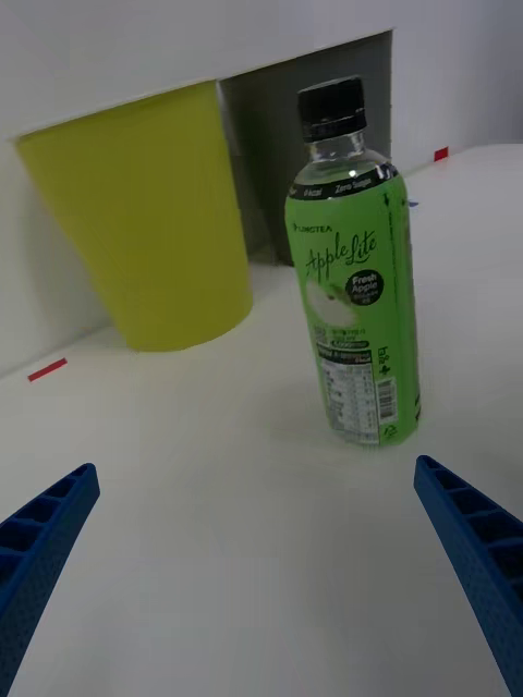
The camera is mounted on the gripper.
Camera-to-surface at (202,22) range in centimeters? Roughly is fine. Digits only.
51
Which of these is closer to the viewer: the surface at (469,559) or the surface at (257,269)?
surface at (469,559)
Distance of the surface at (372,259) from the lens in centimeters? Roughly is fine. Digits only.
20
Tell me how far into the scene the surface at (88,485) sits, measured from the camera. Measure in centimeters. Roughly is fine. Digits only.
15
